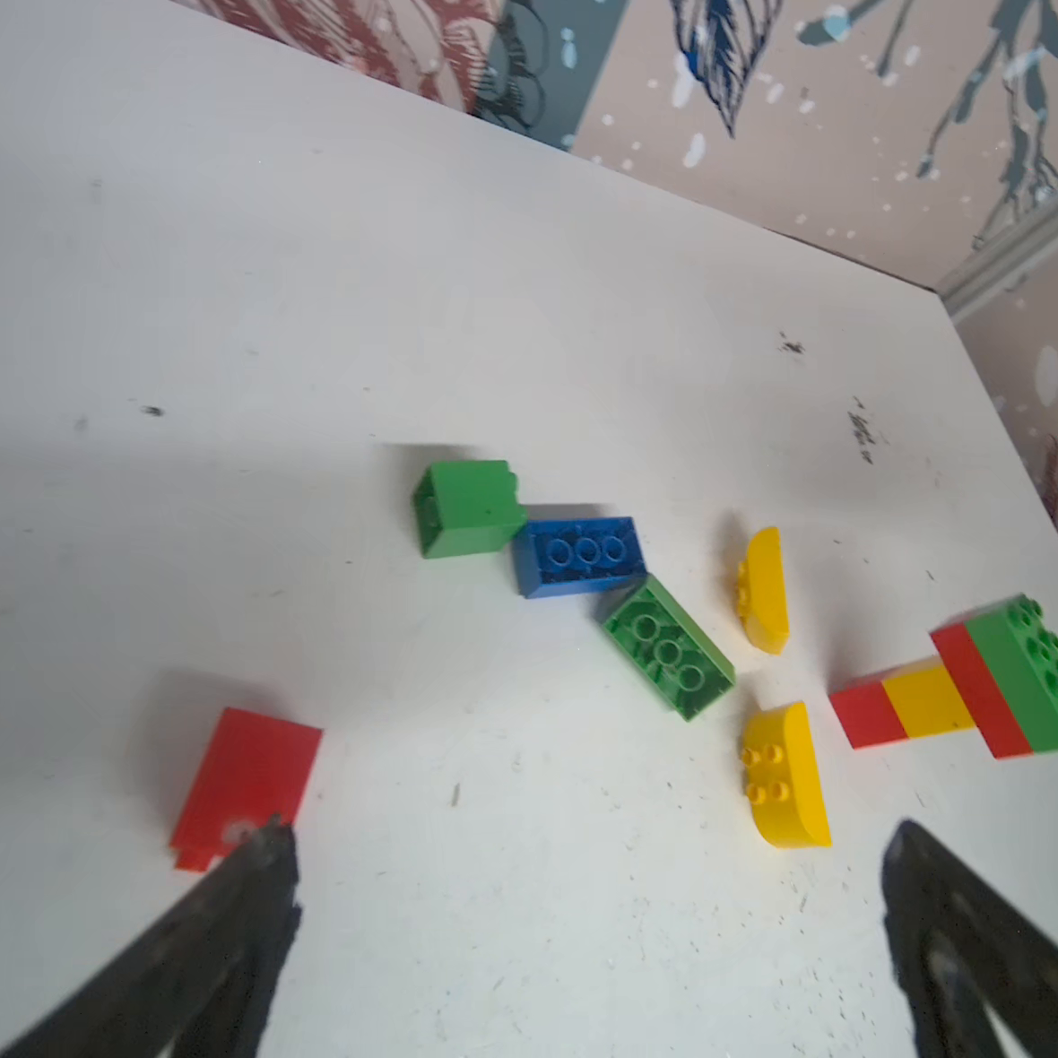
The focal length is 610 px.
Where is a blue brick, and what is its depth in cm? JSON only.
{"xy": [568, 555], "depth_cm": 29.5}
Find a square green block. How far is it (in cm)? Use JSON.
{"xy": [466, 507], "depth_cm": 26.6}
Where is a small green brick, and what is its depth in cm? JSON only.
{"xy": [1052, 708], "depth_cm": 28.0}
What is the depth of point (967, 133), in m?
0.593
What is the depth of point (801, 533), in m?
0.424
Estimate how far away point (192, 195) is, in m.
0.299
